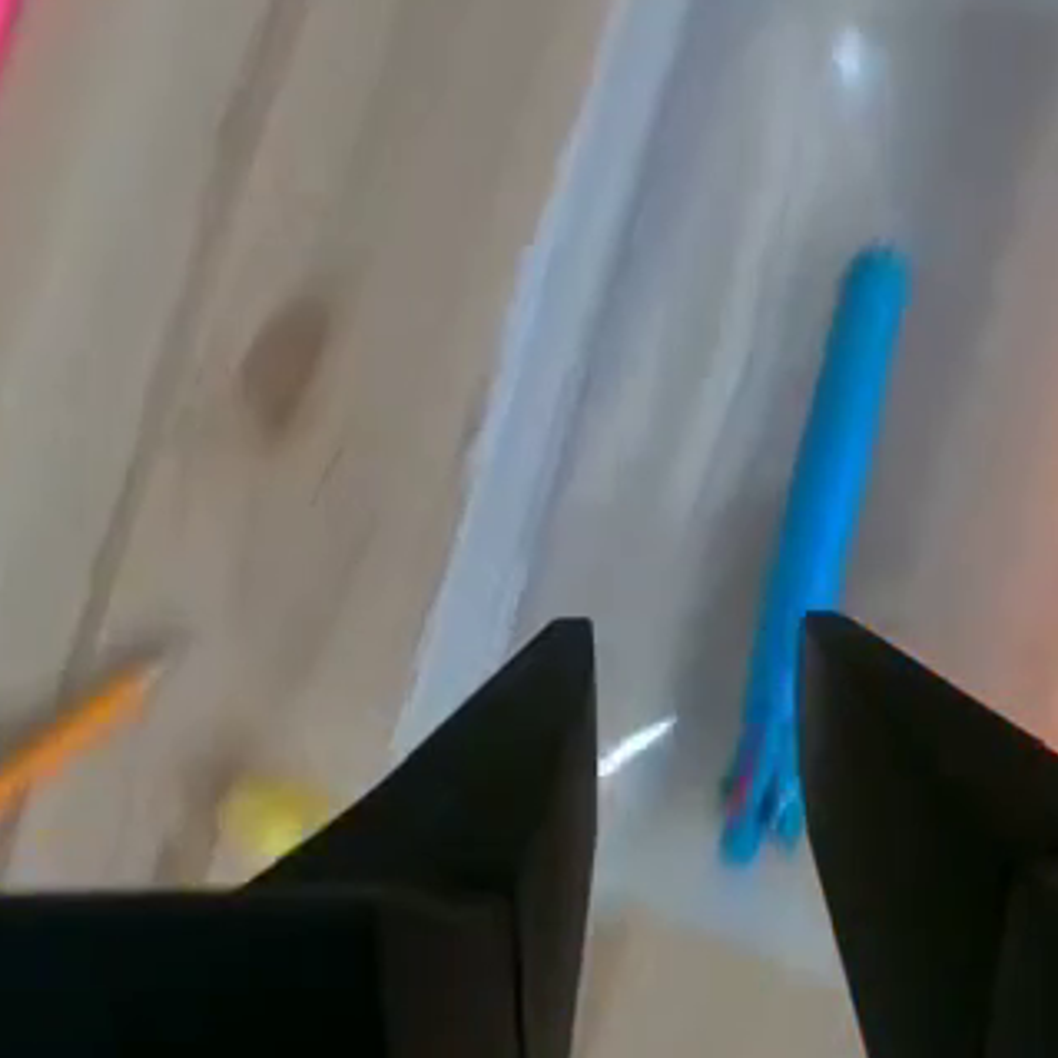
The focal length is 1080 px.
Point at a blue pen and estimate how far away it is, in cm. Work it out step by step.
Position in the image: (814, 538)
Endpoints: (751, 861), (874, 249)
Apparent span = √((874 − 751)² + (861 − 249)²) = 624 px
Real span ≈ 13.6 cm
Depth = focal length × real span / apparent span = 1080 × 13.6 / 624 = 23.5 cm
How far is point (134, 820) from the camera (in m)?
0.250
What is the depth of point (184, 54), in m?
0.262
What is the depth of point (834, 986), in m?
0.235
